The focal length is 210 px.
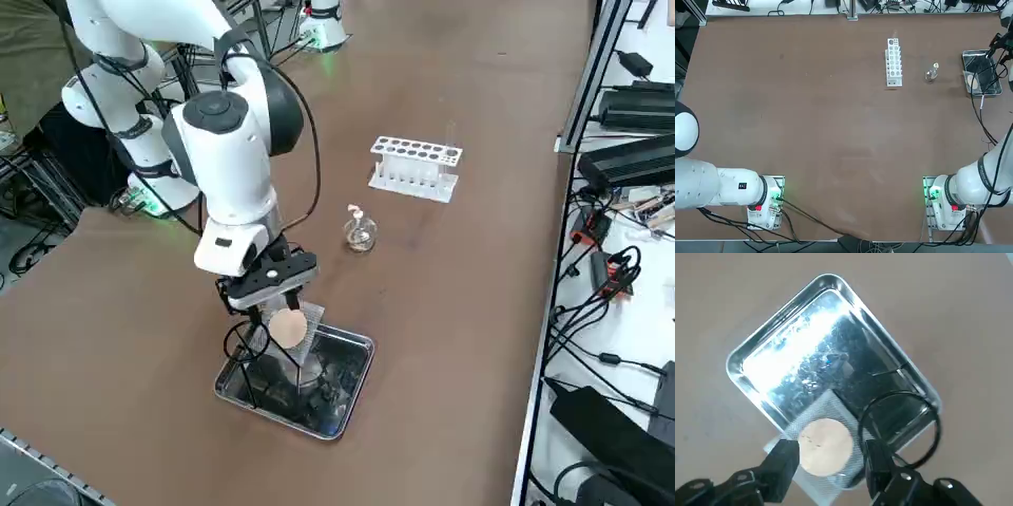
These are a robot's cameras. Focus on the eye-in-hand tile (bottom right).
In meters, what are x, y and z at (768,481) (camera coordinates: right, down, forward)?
(-0.037, 0.048, 0.097)

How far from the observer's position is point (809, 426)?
0.297 meters

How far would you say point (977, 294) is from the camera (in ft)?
1.007

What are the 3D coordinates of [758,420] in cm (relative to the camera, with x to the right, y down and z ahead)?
(-13.1, 5.8, 30.6)

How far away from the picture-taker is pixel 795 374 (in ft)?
0.989

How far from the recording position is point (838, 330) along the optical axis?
0.299m

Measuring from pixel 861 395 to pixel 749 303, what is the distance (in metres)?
0.209

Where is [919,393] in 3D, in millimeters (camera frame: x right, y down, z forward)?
(114, 19, 316)

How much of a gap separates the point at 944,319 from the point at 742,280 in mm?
299

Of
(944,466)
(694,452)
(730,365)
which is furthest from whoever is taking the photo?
(944,466)

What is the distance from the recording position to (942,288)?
30.3 centimetres

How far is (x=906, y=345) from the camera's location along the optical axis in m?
0.309

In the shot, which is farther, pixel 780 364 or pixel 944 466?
pixel 944 466

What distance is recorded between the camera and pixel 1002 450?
338 mm

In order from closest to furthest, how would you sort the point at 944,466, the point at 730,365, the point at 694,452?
the point at 730,365 < the point at 694,452 < the point at 944,466

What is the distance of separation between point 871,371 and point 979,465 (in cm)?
24.4

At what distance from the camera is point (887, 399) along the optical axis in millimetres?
314

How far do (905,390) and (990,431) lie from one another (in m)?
0.163

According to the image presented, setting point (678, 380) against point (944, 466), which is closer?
point (678, 380)

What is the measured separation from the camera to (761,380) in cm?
29.9

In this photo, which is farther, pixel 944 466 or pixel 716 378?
pixel 944 466

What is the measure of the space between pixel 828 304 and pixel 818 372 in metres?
0.099

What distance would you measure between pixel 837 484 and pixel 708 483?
251mm
